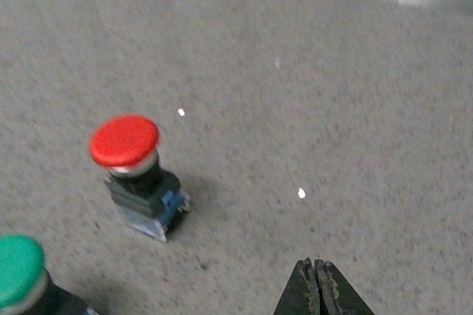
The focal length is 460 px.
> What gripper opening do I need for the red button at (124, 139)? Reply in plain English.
To grasp the red button at (124, 139), the gripper must open about 1.4 in.
